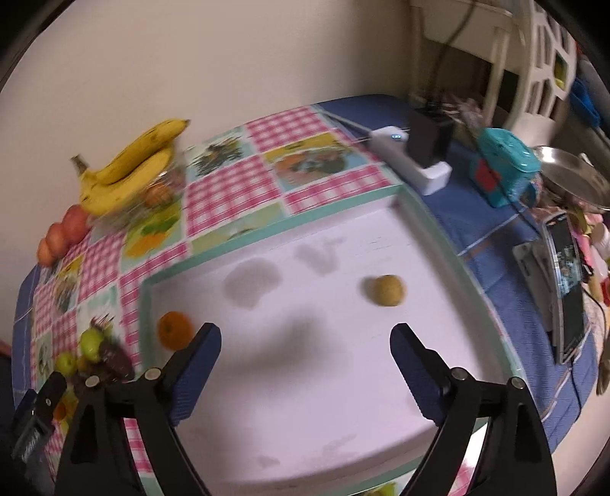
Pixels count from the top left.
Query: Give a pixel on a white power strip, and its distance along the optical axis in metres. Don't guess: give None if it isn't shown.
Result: (x=409, y=163), 0.24m
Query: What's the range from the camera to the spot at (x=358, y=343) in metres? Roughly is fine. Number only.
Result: 0.18
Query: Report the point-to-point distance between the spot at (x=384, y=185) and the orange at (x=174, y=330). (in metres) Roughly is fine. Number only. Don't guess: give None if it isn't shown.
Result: 0.26
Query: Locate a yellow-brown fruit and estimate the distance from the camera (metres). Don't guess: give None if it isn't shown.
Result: (x=387, y=291), 0.18m
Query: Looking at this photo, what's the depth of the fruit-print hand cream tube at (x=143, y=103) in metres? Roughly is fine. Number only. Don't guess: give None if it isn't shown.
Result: None
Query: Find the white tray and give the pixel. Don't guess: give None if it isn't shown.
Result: (x=267, y=233)
